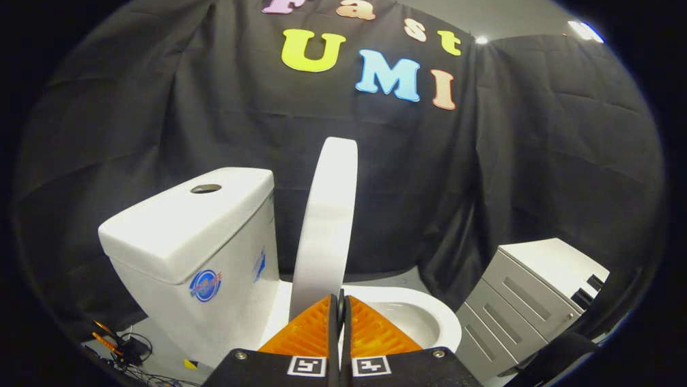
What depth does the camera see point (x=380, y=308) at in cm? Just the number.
45.8
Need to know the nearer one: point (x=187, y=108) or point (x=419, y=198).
point (x=187, y=108)
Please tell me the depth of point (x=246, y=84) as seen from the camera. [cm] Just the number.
85.4
